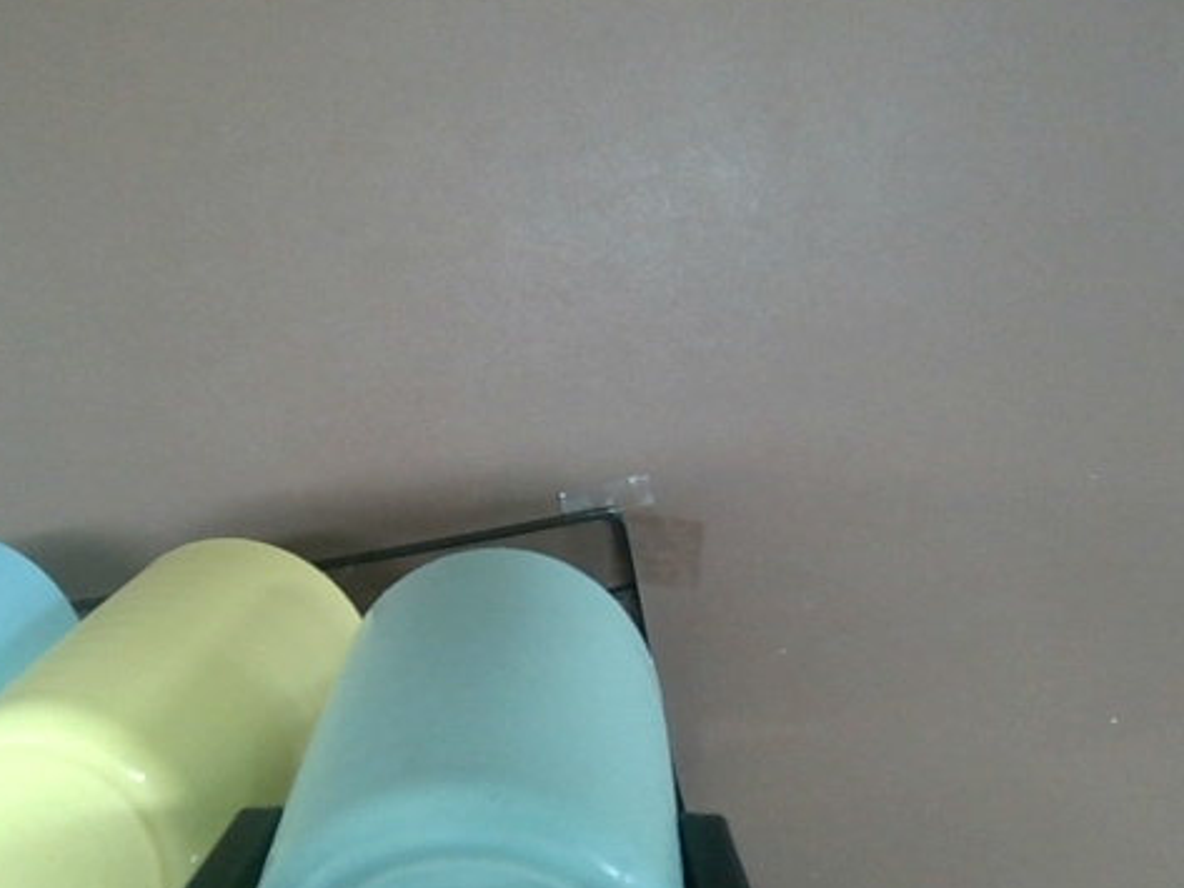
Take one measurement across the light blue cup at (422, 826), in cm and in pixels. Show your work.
True span ~ 5.1 cm
Endpoints: (281, 826), (674, 826)
Apparent span = 674 - 281 = 393 px
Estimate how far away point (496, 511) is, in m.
0.324
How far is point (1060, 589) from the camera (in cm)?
32.9
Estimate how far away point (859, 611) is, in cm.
33.0
